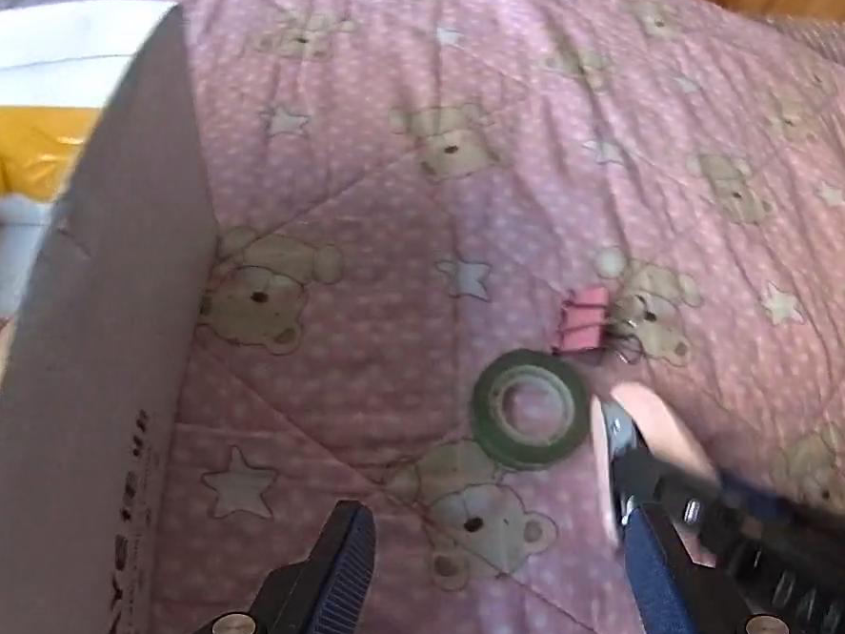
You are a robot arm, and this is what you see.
How far are the green tape roll at <510, 446> and the quilted pink blanket at <446, 132> from each other? No need to be exact.
7 inches
Give me the width of the green tape roll at <510, 446>, please. No need to be exact.
2 inches
Along the viewing direction, how far away is the green tape roll at <510, 446>? No need to be exact.
9 inches
What depth would a depth sensor at the camera report for the quilted pink blanket at <446, 132>? No need to be exact.
11 inches
